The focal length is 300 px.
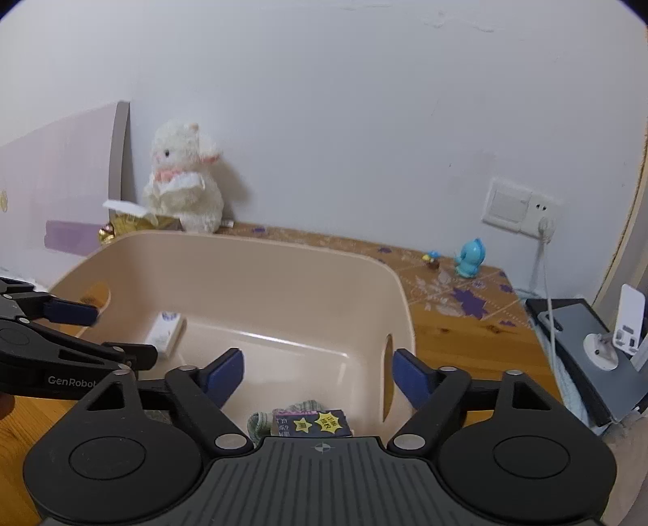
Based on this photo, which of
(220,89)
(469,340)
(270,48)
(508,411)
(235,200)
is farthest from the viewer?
(235,200)

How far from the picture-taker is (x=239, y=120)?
0.493 metres

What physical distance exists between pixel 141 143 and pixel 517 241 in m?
0.834

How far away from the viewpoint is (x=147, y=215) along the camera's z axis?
39.2cm

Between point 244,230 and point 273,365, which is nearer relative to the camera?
point 273,365

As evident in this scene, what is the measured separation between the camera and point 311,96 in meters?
0.451

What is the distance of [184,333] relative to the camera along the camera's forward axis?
319mm

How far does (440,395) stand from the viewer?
7.7 centimetres

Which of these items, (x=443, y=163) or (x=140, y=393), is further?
(x=443, y=163)

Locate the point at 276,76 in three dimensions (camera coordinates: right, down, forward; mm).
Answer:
(-84, -367, 439)

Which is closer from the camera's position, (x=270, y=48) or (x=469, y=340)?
(x=469, y=340)

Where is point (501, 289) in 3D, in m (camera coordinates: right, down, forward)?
(0.316, 0.010, 0.469)

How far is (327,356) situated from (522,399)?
24.9 cm

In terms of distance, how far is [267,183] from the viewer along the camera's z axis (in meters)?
0.553

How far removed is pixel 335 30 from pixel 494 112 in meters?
0.306

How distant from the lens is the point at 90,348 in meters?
0.129

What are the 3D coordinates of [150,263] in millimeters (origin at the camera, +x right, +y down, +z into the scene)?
(-193, -23, 298)

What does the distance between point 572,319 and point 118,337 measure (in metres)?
0.748

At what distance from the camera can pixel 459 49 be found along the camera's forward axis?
0.354 meters

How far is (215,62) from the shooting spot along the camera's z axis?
1.414 feet

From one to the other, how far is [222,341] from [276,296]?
0.272 ft

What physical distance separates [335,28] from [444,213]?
1.285ft

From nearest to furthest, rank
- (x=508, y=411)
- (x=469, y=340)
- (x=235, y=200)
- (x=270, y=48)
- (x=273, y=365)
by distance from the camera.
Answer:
(x=508, y=411)
(x=273, y=365)
(x=469, y=340)
(x=270, y=48)
(x=235, y=200)
